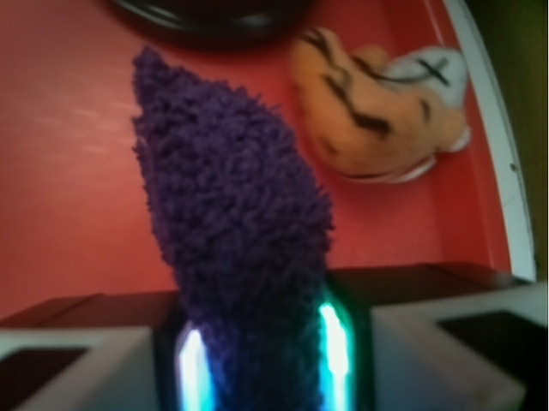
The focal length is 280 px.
- point (25, 235) distance from lens (centimeters): 7.9
- straight-line distance point (31, 271) to point (437, 221) (centimeters): 14.2
- nearer of point (82, 247) and point (453, 234): point (82, 247)
- point (21, 145) z-depth (centimeters): 8.0
- point (437, 221) vs point (16, 42) nearer: point (16, 42)
- camera range to point (31, 271) (centimeters): 7.9
- estimated 3D distance, point (21, 145) to point (25, 235) (centimeters): 2.7
